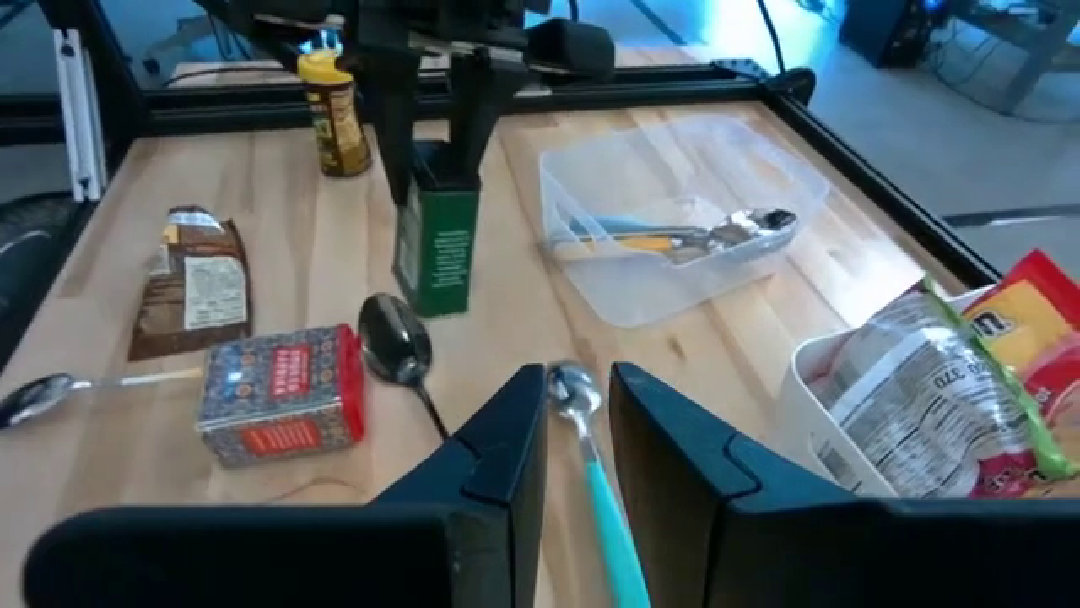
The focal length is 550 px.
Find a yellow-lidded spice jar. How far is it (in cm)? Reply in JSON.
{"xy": [331, 86], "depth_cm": 46.9}
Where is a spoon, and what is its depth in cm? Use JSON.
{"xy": [395, 340], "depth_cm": 36.1}
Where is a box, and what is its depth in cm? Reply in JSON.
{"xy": [282, 389], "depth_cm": 30.3}
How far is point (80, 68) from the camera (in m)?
0.486
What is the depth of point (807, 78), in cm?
68.1
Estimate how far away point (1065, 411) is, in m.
0.250
